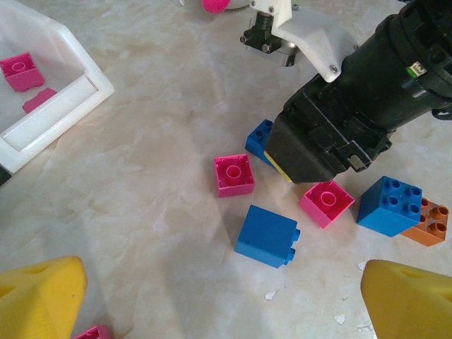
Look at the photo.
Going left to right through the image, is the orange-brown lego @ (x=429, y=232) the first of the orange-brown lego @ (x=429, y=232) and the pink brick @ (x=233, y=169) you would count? no
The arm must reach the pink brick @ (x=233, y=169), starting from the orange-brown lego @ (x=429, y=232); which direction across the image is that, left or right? left
